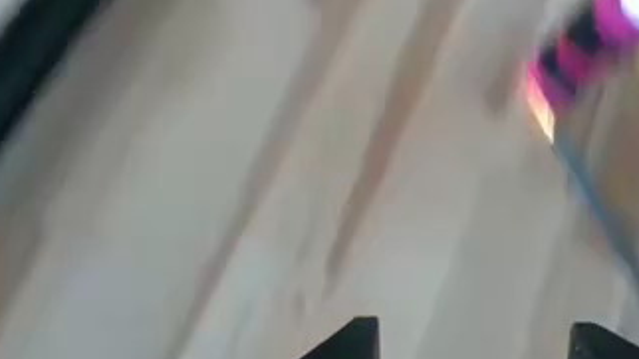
The surface at (266, 30) — depth, in centimetres?
=> about 31.0 centimeters
Find the depth of the surface at (74, 26). Measure in centimetres.
=> about 28.7 centimeters
Camera distance of the surface at (423, 292), in centimetres?
=> about 27.8 centimeters
